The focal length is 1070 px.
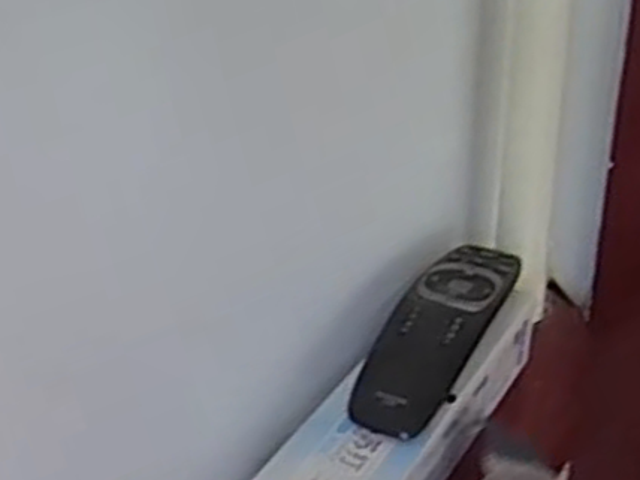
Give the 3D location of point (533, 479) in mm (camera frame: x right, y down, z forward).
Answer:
(101, 114, 503)

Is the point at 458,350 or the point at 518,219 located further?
the point at 518,219

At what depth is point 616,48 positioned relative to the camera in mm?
612

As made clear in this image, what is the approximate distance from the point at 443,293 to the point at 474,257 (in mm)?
50

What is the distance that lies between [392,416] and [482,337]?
77mm

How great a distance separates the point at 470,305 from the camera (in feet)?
1.759

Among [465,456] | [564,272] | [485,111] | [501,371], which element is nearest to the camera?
[465,456]

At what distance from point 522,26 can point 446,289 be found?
0.154m

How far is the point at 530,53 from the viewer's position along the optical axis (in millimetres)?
588

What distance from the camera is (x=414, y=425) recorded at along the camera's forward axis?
19.20 inches

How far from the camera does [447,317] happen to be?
52.8 cm

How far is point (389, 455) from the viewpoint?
47.2 centimetres

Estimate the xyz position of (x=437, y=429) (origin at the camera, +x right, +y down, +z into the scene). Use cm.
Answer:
(5.5, 8.9, 49.6)

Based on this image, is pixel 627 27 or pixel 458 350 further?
pixel 627 27

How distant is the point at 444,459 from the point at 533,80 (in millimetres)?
220

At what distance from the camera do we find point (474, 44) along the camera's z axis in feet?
2.032

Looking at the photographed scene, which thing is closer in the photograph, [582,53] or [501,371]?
[501,371]

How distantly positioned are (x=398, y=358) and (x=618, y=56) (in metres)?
0.235

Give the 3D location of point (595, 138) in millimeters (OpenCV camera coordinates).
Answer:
(166, -61, 640)

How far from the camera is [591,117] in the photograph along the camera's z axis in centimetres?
64.0

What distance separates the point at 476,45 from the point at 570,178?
11.1 centimetres

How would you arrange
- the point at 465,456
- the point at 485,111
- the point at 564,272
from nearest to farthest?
the point at 465,456
the point at 485,111
the point at 564,272

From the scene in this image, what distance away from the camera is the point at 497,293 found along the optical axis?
0.554 metres
